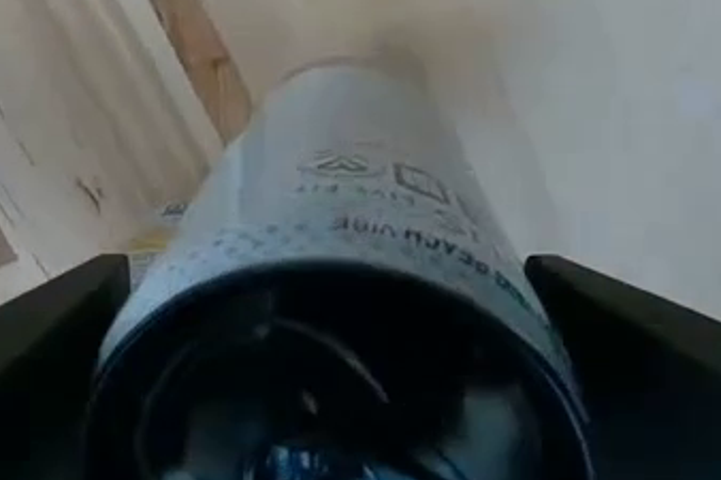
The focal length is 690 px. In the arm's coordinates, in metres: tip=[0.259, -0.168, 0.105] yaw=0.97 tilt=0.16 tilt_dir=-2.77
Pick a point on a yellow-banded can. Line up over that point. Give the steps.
Yellow-banded can: pixel (333, 400)
Where the gripper would land: (337, 288)
Offset right in the image: about 0.002 m
Offset up in the image: about 0.005 m, after correcting for the viewing angle (in raw pixels, the point is below the landing spot)
Image right, in the arm's axes = (cos(yaw), sin(yaw)) = (cos(0.97), sin(0.97)) = (0.565, 0.825)
Image up, in the arm's axes = (-sin(yaw), cos(yaw)) = (-0.825, 0.565)
Move = offset right * image right + offset up * image up = 0.002 * (0.565, 0.825) + 0.005 * (-0.825, 0.565) = (-0.003, 0.004) m
New position = tip + move = (0.259, -0.168) + (-0.003, 0.004) = (0.256, -0.164) m
Length of the move = sqrt((-0.003)^2 + 0.004^2) = 0.005 m
Lined up to begin with (within 0.02 m)? 0.005 < 0.02, so yes
